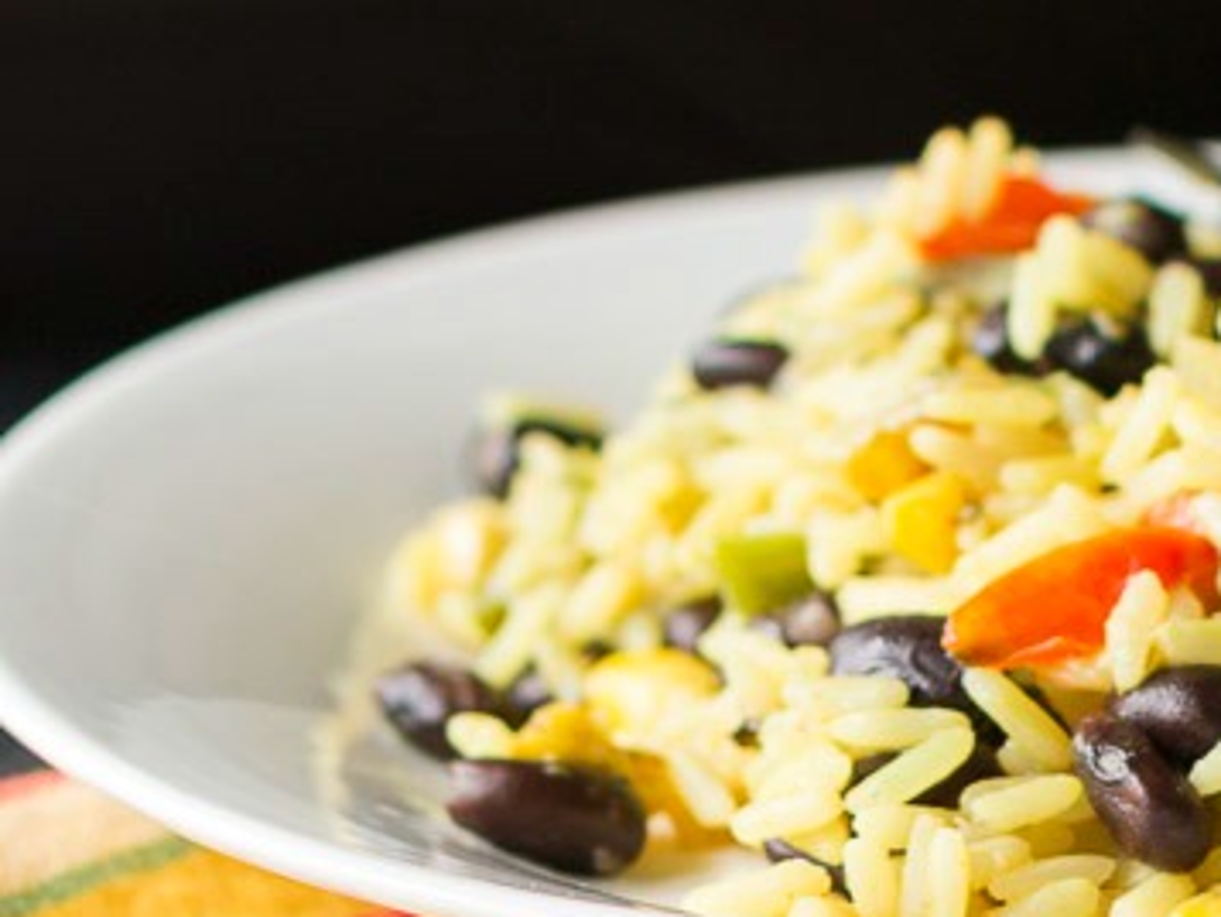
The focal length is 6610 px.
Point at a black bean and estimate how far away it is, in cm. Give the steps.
Pixel: (548, 812)
Edges: (449, 785), (644, 836)
Size in pixels = √((644 - 449)² + (836 - 785)²) = 202 px
True size ≈ 1.3 cm
Distance from the camera = focal length · true size / size in pixels = 6610 · 1.3 / 202 = 42.5 cm
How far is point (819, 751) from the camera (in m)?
0.425
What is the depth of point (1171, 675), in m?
0.420
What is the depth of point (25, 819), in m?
0.461
